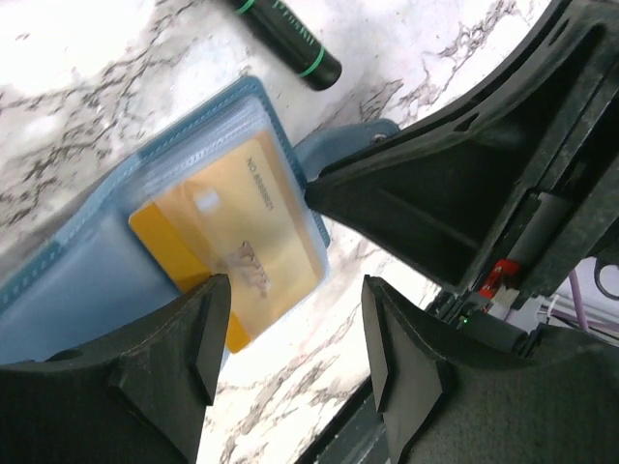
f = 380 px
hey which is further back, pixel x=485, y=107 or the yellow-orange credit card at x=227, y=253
The yellow-orange credit card at x=227, y=253
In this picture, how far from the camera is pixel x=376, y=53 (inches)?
8.0in
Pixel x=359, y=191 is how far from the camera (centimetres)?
16.1cm
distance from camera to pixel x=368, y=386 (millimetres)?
324mm
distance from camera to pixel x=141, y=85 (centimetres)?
13.1cm
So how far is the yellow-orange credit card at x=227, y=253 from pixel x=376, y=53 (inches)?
5.3in
